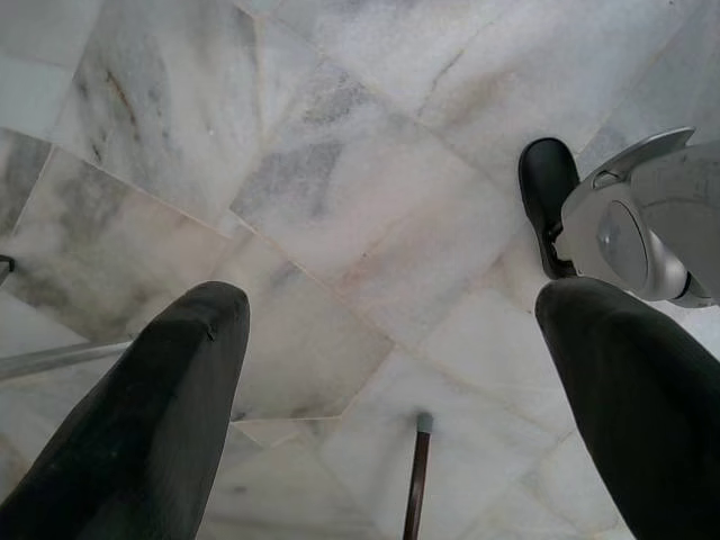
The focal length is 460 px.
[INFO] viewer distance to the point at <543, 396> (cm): 66.2
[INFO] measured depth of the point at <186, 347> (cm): 6.8
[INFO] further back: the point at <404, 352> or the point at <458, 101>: point at <404, 352>
